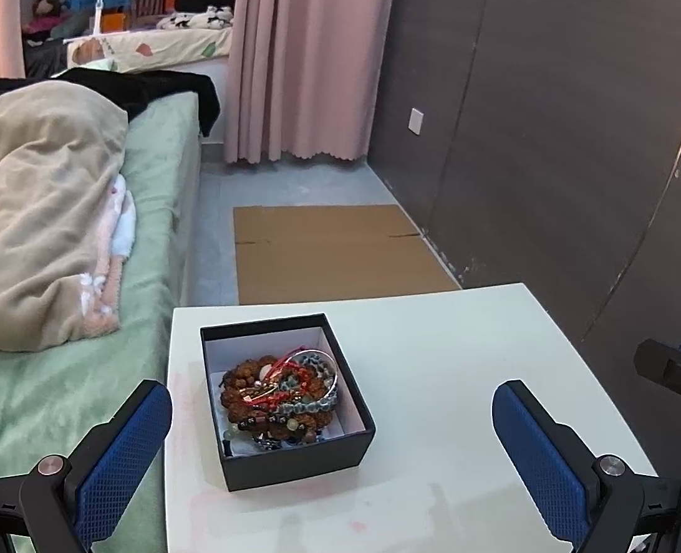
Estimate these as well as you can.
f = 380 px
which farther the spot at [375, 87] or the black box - The spot at [375, 87]
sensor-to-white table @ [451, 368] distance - 364 millimeters
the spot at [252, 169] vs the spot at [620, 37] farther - The spot at [252, 169]
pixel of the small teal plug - Not visible
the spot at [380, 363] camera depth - 360 millimeters
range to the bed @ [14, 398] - 245 millimeters
